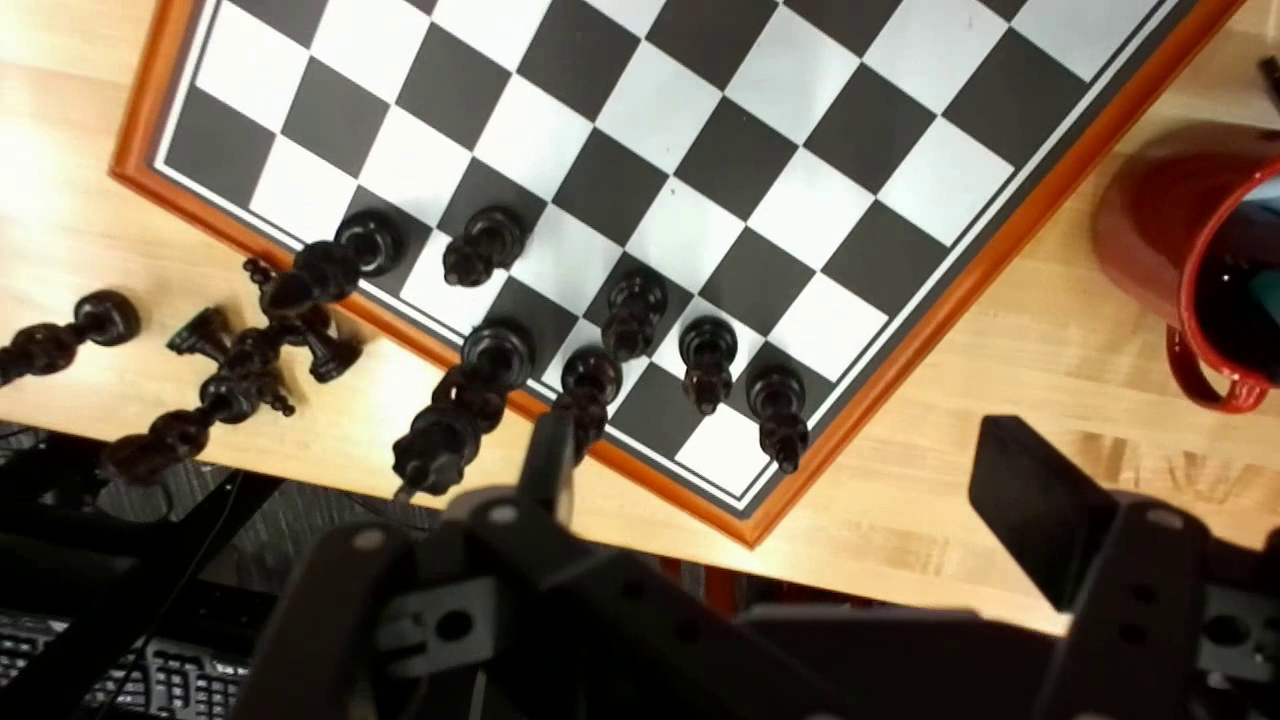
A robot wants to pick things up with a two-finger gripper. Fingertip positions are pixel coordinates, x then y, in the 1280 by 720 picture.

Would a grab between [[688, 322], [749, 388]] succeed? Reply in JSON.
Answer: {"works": true}

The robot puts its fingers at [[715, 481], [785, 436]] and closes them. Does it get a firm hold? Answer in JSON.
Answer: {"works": false, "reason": "misses"}

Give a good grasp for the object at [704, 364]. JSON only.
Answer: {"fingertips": [[663, 363], [757, 367]]}

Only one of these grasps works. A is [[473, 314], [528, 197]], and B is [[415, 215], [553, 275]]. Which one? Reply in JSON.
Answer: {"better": "B", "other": "blocked"}

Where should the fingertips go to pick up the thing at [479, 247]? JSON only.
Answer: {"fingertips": [[408, 232], [560, 261]]}

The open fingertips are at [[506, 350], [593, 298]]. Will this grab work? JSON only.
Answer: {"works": false, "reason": "finger_hits_object"}

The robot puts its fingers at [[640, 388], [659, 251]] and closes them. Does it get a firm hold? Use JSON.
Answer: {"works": true}

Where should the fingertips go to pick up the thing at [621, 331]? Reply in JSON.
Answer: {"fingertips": [[586, 347], [676, 292]]}

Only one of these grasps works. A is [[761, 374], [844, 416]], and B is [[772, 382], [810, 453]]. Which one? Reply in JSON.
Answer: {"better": "B", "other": "slips"}

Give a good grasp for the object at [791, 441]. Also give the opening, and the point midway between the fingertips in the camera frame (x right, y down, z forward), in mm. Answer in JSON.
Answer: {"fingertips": [[739, 406], [821, 448]], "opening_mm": 41, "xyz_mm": [61, 29, 320]}

